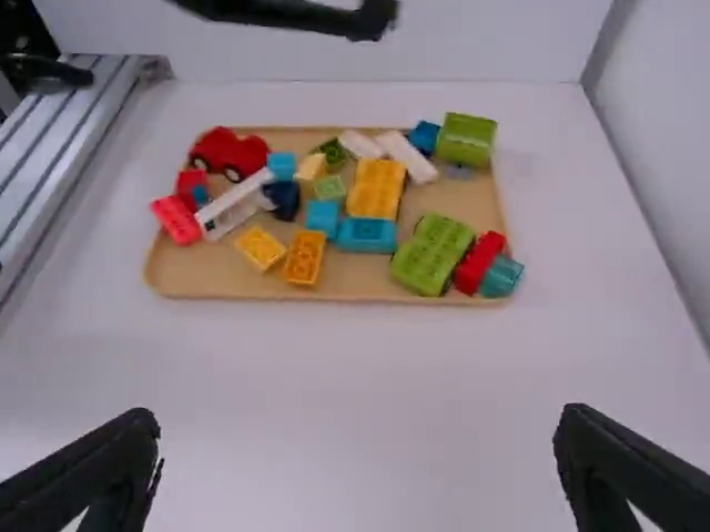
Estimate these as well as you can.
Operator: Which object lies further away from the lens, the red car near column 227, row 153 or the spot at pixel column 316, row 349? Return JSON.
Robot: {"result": "red car near column 227, row 153"}
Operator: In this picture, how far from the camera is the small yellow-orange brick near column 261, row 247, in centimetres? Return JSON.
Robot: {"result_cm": 44.5}
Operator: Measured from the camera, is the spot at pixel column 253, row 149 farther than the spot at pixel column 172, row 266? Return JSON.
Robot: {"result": true}
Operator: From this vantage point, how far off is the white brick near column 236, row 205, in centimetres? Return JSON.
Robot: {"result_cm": 47.2}
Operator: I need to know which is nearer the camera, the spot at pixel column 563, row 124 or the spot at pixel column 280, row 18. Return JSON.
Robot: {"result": "spot at pixel column 280, row 18"}
